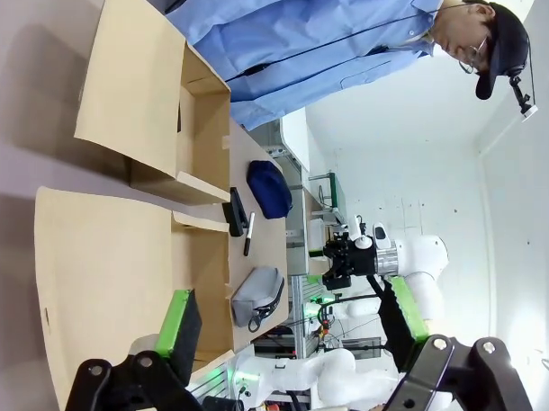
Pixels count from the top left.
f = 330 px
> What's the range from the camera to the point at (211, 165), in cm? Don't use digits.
Sixty-three centimetres
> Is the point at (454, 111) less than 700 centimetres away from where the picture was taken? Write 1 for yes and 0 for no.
1
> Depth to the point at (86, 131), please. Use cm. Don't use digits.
Twenty-six centimetres
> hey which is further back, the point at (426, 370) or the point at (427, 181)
The point at (427, 181)
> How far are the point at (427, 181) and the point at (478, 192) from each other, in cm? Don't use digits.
Sixty-nine centimetres
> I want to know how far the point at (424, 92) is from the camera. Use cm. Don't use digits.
Two hundred ninety centimetres
